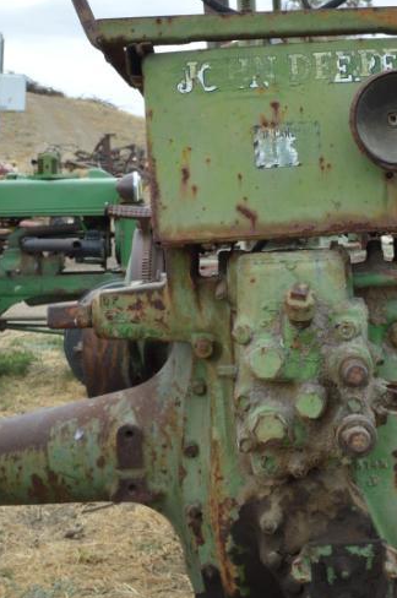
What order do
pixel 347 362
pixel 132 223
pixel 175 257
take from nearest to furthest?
pixel 347 362 < pixel 175 257 < pixel 132 223

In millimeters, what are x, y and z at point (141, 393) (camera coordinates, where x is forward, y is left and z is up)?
(2199, 111, -186)

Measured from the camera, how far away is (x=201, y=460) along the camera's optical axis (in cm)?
215

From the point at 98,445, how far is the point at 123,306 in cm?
27

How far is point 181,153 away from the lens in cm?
197

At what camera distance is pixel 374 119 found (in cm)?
188

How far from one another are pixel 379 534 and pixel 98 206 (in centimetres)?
524

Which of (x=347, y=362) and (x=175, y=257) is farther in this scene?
(x=175, y=257)

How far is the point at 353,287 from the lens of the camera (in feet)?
6.50

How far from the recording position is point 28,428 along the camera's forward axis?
85.6 inches

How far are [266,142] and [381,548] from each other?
2.38 ft

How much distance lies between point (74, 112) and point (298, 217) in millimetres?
37108

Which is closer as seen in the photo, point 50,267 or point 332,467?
point 332,467

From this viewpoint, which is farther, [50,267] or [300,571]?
[50,267]

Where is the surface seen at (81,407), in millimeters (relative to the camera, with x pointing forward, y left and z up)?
(2215, 230, -213)

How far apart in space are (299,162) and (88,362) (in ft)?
3.25

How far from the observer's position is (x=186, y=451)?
2.16m

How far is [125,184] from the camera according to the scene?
5.88 meters

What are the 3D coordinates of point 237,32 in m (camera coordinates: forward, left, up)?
(2.00, -0.07, 0.49)

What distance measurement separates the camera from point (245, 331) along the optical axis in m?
1.85

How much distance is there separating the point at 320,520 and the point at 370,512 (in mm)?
93

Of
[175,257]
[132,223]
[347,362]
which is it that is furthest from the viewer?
[132,223]

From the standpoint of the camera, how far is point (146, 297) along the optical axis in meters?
2.14
